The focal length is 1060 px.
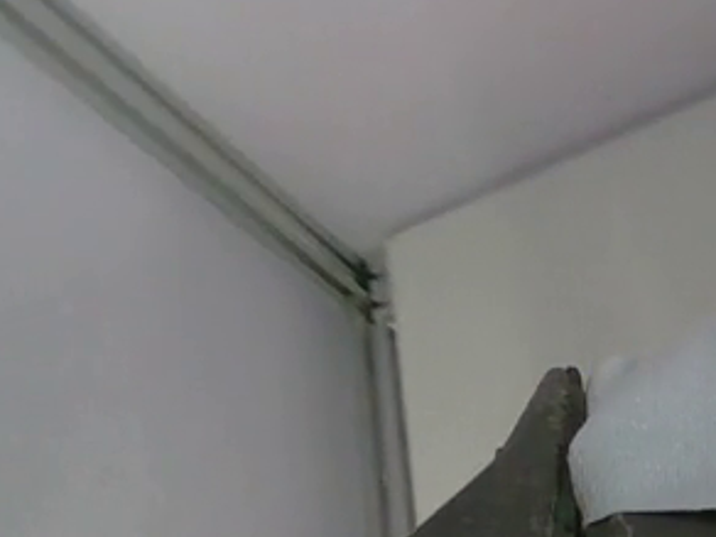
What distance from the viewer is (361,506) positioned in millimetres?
826

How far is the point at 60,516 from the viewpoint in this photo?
22.63 inches

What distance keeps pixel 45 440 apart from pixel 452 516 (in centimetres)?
52.5

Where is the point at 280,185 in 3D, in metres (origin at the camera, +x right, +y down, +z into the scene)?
(-0.055, -0.065, 0.858)

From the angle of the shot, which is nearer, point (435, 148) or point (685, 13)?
point (685, 13)

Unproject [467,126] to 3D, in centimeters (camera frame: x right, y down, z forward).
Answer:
(8.6, -11.0, 81.8)

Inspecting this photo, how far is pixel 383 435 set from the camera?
851 millimetres

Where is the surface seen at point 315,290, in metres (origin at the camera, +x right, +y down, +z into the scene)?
(-0.030, 0.018, 0.898)

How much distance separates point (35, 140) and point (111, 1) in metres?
0.107

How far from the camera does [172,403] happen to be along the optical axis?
68.7cm

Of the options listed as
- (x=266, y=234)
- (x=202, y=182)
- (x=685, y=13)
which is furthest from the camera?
(x=266, y=234)

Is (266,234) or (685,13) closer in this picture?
(685,13)

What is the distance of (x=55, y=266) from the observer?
64.5 cm

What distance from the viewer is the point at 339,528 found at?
788mm

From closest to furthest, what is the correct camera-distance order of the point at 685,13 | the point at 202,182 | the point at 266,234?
1. the point at 685,13
2. the point at 202,182
3. the point at 266,234

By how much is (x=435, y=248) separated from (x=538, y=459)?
0.776 m

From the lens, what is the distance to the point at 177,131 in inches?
30.62

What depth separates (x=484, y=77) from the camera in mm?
774

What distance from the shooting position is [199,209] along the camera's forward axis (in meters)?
0.796

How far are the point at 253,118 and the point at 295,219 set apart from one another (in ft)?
0.363

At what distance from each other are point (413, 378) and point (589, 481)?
28.73 inches

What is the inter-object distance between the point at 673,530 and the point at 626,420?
31mm
